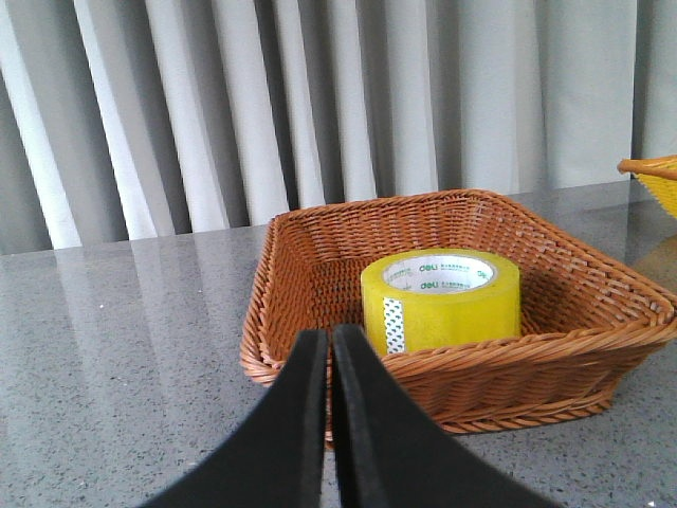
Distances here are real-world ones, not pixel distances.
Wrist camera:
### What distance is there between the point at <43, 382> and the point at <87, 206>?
41.0 centimeters

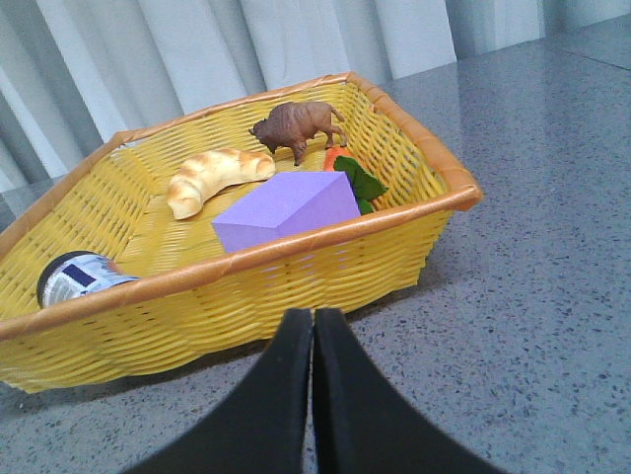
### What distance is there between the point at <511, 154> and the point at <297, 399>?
37.4 centimeters

